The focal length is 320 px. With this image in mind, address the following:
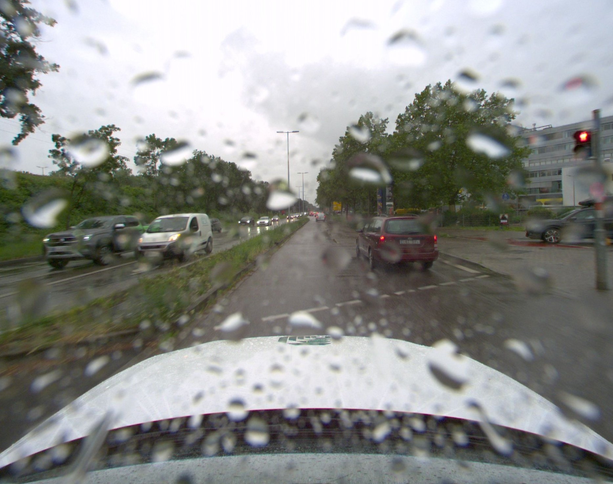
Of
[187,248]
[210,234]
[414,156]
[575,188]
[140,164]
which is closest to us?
[187,248]

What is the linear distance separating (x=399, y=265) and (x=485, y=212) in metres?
26.4

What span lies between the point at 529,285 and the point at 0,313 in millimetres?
8819

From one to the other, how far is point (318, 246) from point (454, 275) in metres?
7.68

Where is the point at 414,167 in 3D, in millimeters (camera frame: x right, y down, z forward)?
(12248, -8412, 35686)

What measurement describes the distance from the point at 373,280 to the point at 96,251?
31.1 feet

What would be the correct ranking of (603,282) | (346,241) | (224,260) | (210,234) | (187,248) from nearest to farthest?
(603,282) < (224,260) < (187,248) < (210,234) < (346,241)

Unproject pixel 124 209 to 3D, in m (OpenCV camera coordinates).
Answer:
(-22.90, -4.06, 39.31)

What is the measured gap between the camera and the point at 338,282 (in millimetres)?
7124

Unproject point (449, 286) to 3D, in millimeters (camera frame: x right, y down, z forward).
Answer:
(3104, 941, 7065)

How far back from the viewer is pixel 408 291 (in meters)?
7.77

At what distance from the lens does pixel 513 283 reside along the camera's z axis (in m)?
7.14

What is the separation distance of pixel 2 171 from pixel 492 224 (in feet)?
149

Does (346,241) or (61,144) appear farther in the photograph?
(61,144)

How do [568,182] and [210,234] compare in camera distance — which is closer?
[210,234]

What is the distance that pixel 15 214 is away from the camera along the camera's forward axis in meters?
23.9

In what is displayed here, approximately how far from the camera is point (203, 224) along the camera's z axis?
12828 mm

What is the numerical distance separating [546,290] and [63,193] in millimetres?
39469

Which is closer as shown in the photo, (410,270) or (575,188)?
(410,270)

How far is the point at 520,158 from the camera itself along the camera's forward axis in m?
30.1

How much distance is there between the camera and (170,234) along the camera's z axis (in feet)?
36.1

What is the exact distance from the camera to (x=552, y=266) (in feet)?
28.1

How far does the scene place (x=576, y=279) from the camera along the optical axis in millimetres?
7145
